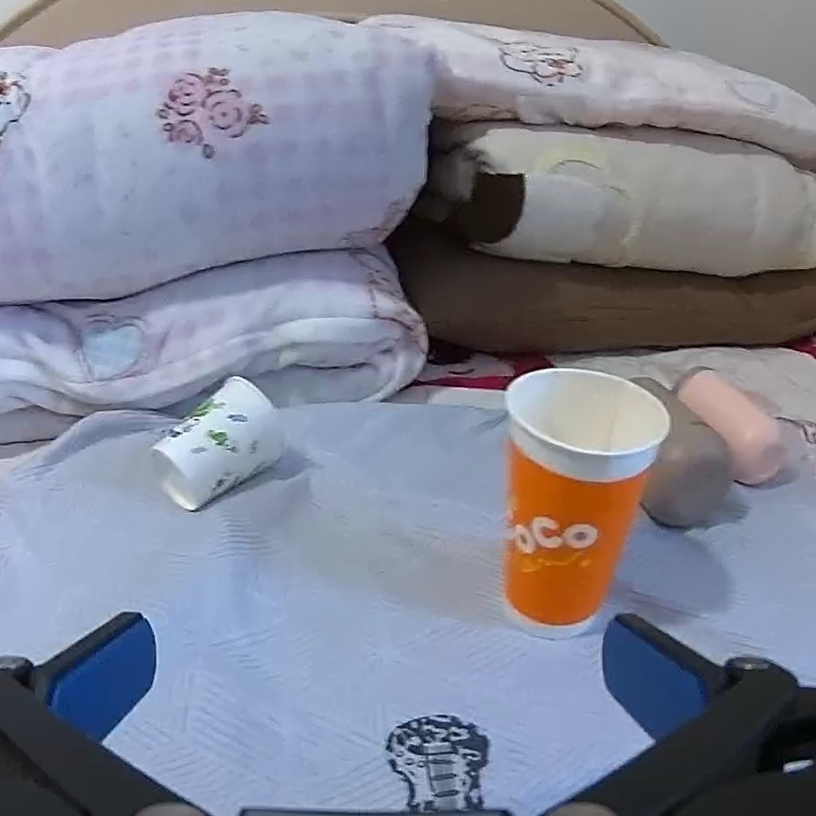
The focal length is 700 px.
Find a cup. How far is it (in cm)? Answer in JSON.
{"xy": [595, 459], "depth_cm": 30.4}
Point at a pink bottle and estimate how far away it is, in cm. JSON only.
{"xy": [756, 446], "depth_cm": 48.8}
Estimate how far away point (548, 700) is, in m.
0.344
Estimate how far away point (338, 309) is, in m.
0.580
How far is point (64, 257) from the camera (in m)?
0.512
